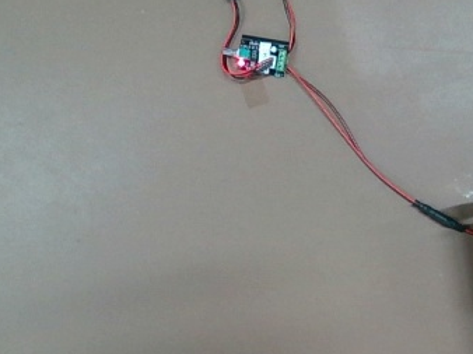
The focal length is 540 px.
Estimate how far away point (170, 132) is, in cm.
57.0
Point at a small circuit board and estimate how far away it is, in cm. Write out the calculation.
Position in the image: (265, 55)
Edges: (238, 52), (286, 60)
Size in pixels = √((286 − 238)² + (60 − 52)²) = 49 px
Actual size ≈ 4.9 cm
Distance = focal length × actual size ÷ size in pixels = 540 × 4.9 ÷ 49 = 54.0 cm
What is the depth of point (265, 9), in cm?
54.7
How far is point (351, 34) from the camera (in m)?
0.546
